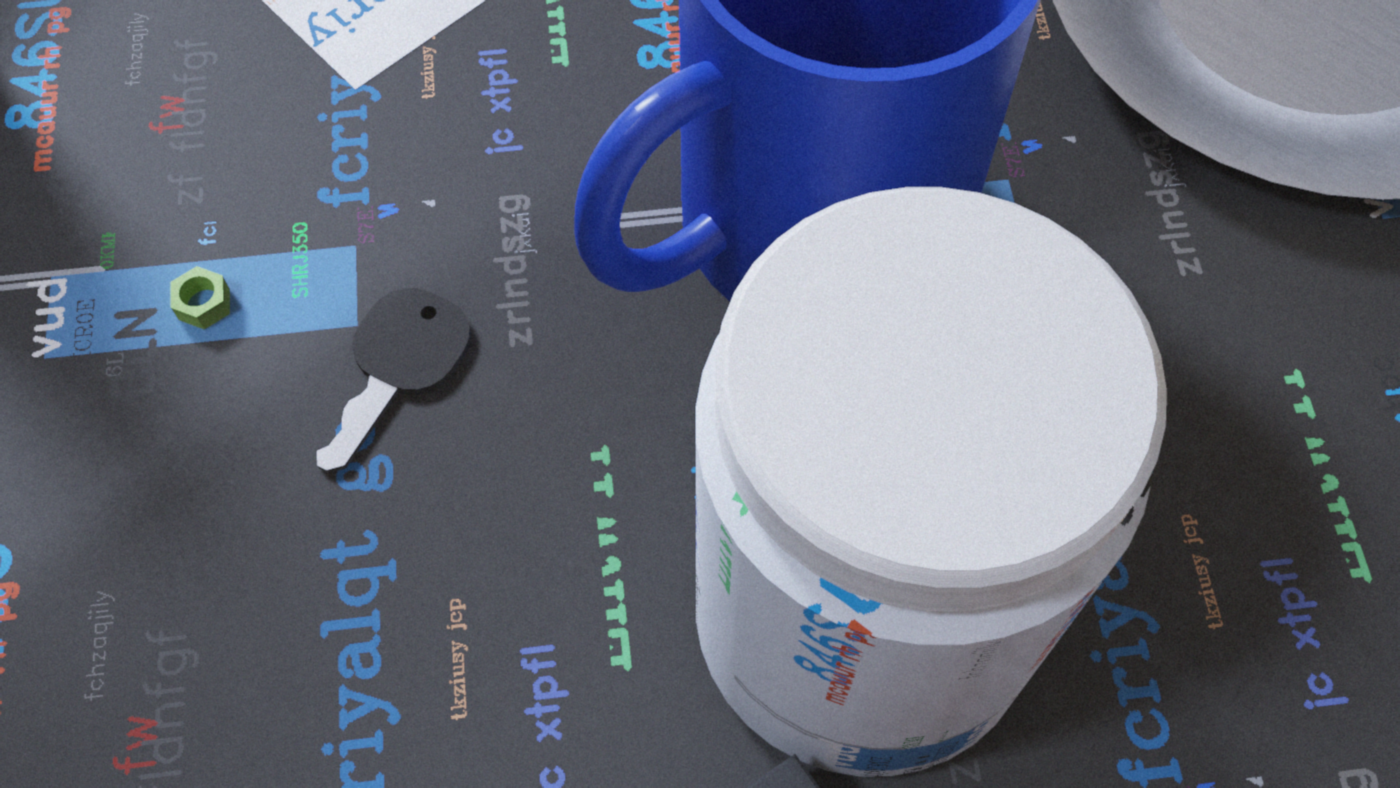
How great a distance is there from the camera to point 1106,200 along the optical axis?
38.5cm

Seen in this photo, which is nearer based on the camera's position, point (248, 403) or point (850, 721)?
point (850, 721)

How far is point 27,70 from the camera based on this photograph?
403mm

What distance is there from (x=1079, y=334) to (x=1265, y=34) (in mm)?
220

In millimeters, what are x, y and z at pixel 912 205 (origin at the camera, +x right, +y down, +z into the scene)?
(35, -31, 239)

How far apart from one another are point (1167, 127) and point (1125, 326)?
167 mm

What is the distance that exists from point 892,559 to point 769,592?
3.0 cm

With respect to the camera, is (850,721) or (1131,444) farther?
(850,721)

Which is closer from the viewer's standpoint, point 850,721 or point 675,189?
point 850,721

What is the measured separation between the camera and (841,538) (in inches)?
8.39

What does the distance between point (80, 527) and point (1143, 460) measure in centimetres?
24.6

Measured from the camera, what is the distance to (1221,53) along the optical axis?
1.317ft

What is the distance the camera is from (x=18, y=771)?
1.041ft

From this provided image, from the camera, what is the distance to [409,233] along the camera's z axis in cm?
37.9

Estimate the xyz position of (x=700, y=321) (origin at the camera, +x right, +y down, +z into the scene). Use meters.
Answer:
(0.000, -0.018, 0.368)

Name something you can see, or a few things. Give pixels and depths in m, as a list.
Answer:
- mug (801,123): 0.293 m
- nut (194,286): 0.369 m

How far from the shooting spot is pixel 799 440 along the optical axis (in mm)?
220

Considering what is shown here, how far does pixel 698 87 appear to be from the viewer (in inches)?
11.54
